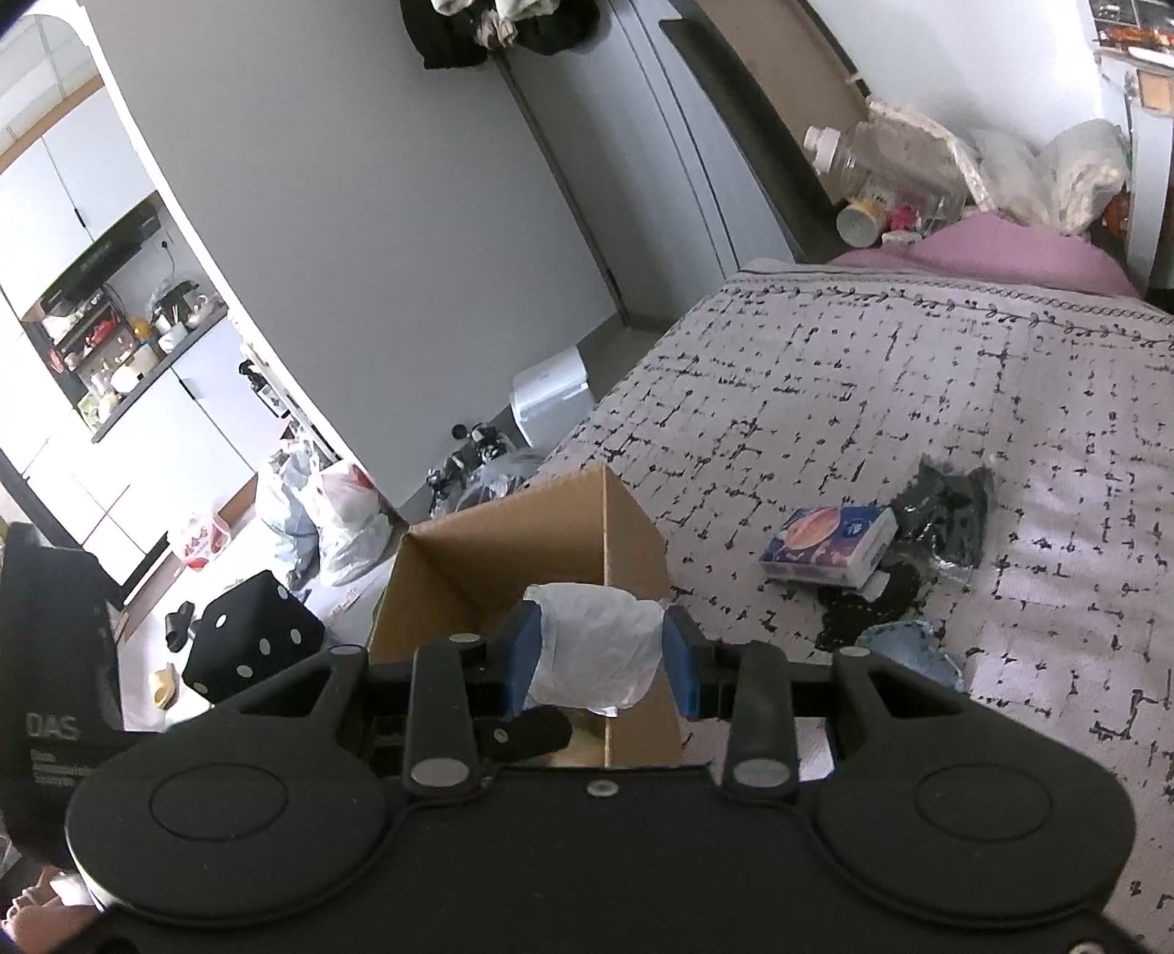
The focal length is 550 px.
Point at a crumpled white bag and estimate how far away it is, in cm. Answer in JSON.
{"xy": [599, 645], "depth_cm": 13.4}
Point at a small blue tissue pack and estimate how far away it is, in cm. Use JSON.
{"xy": [830, 546], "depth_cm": 28.0}
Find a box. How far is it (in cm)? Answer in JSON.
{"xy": [513, 559], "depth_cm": 36.5}
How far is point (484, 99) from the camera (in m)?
1.194
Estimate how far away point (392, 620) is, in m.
0.315
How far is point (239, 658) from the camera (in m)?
0.945
